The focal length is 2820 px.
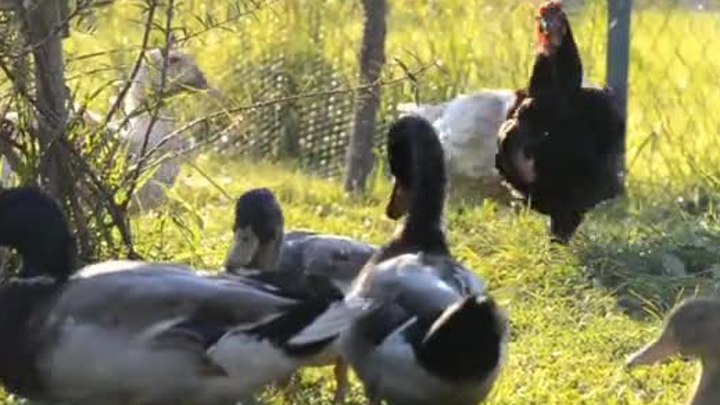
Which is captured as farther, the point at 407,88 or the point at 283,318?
the point at 407,88

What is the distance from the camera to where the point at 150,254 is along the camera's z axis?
35.7 feet

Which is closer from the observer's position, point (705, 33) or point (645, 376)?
point (645, 376)

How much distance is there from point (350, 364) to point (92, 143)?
8.55 feet

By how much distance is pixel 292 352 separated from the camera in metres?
7.65

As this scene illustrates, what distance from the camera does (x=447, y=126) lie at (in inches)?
562

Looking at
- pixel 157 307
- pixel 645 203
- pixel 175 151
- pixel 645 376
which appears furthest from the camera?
pixel 645 203

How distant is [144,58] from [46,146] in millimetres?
565

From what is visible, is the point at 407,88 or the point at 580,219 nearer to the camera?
the point at 580,219

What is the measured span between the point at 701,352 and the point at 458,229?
18.7 ft

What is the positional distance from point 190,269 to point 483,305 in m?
1.18

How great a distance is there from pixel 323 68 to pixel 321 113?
423 mm

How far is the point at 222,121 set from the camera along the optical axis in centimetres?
1219

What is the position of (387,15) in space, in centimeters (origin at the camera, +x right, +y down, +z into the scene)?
(16, -107, 1620)

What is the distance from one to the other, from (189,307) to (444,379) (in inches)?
28.8

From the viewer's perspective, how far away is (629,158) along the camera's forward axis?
584 inches

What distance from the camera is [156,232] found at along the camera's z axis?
1104cm

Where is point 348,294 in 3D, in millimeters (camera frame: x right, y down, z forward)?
(-33, 277, 8458)

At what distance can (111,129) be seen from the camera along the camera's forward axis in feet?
34.8

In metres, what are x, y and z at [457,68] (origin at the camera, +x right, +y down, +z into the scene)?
(0.55, -0.76, 15.91)

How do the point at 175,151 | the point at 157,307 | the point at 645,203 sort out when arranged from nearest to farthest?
the point at 157,307 → the point at 175,151 → the point at 645,203

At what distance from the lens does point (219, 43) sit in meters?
17.2

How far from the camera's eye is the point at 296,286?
783cm
